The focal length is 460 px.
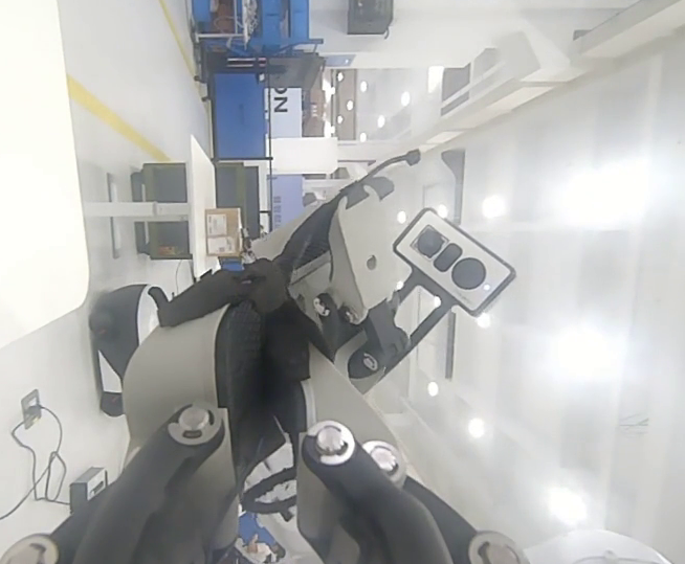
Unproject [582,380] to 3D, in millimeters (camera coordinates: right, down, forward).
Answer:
(2312, 1021, 4982)

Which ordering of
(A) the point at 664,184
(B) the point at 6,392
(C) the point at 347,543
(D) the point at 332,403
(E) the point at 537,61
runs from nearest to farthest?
(C) the point at 347,543
(D) the point at 332,403
(B) the point at 6,392
(A) the point at 664,184
(E) the point at 537,61

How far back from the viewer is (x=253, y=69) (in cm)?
585.2

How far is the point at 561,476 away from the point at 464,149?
4173 millimetres

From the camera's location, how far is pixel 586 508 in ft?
15.844

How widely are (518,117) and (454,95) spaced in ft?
2.719

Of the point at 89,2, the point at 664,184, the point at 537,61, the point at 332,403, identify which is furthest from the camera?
the point at 537,61

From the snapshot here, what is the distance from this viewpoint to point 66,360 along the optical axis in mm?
1851

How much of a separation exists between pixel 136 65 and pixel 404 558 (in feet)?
12.585

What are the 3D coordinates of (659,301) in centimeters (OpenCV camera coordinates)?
(264.1, 21.6, 446.8)

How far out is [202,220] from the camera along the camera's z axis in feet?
6.847

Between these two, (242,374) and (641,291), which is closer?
(242,374)

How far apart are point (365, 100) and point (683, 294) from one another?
4.551 meters

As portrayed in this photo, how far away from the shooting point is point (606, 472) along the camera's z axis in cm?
474.0

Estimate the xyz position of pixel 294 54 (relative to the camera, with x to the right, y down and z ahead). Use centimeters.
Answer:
(-64.7, -267.1, 581.7)

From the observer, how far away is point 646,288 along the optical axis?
4.573m

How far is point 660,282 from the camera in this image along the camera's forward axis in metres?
4.484

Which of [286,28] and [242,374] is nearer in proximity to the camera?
[242,374]

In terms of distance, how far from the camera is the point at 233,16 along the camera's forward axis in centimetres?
544.7

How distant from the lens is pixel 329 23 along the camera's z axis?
5330 millimetres

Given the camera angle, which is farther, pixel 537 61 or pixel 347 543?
pixel 537 61

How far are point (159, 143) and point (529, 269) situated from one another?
4.121 m

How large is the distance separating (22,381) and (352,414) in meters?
1.851
